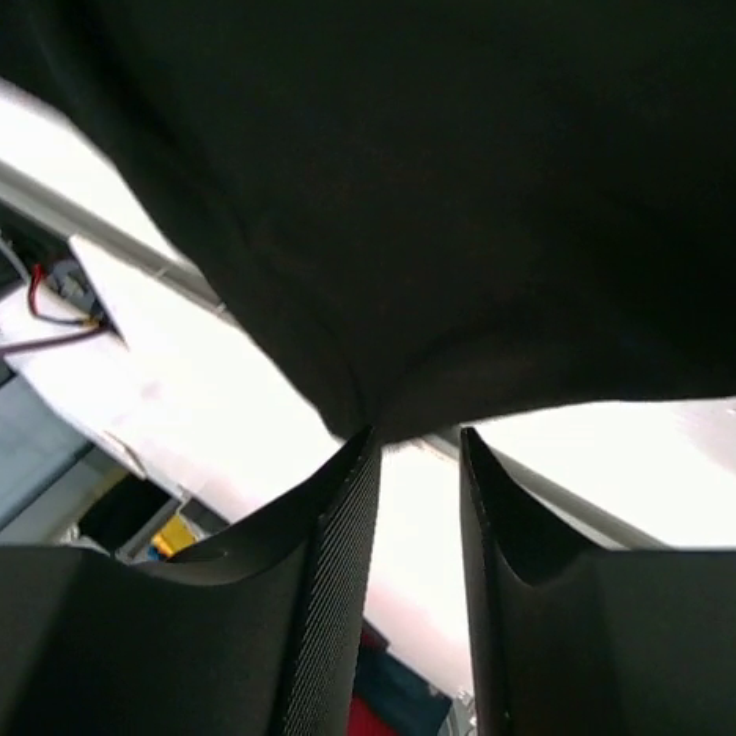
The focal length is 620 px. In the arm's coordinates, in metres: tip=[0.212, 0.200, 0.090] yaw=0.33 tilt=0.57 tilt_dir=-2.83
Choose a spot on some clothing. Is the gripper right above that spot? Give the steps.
Clothing: pixel (538, 186)
Going straight down, the gripper lands at: (556, 263)
Gap right in the image ≈ -0.010 m
Gap up in the image ≈ 0.024 m
Image right, in the arm's axes = (cos(yaw), sin(yaw)) = (cos(0.33), sin(0.33)) = (0.946, 0.324)
Image up, in the arm's axes = (-sin(yaw), cos(yaw)) = (-0.324, 0.946)
Move = gap right * image right + gap up * image up = -0.010 * (0.946, 0.324) + 0.024 * (-0.324, 0.946) = (-0.017, 0.019) m
Goal = tip + move = (0.212, 0.200) + (-0.017, 0.019) = (0.195, 0.219) m
Distance to move = sqrt((-0.017)^2 + 0.019^2) = 0.025 m
Lined up (within 0.02 m)? 0.025 >= 0.02, so no
